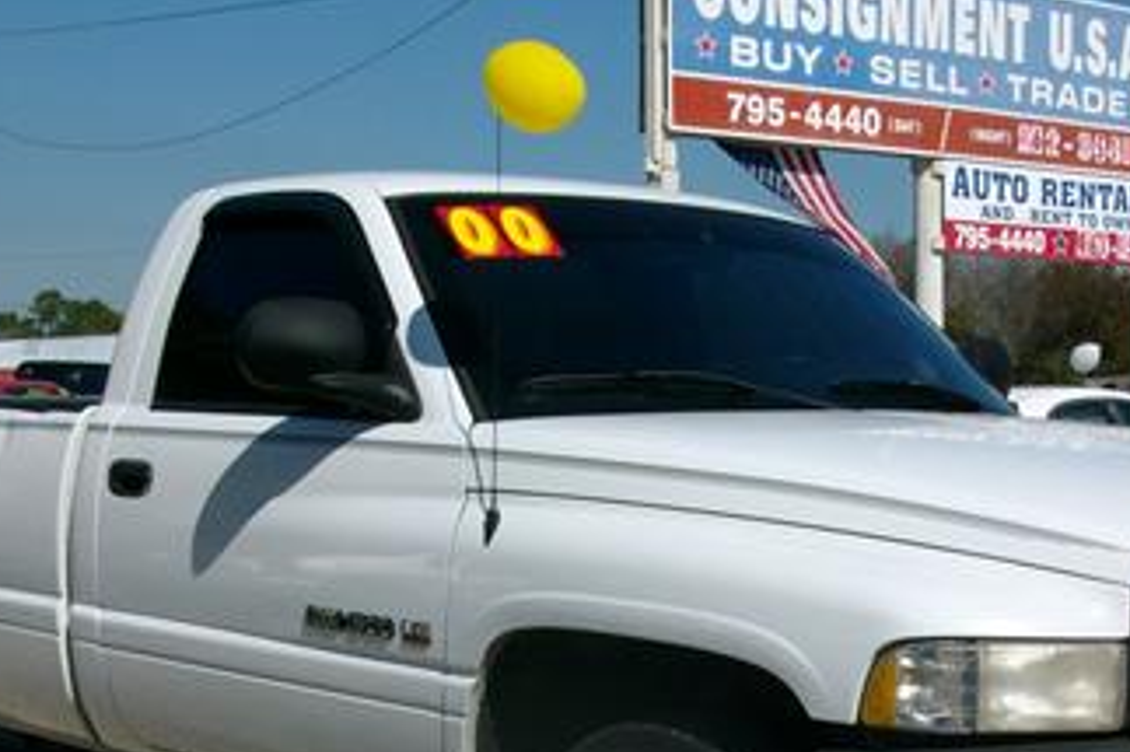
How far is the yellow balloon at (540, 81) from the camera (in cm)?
520.7
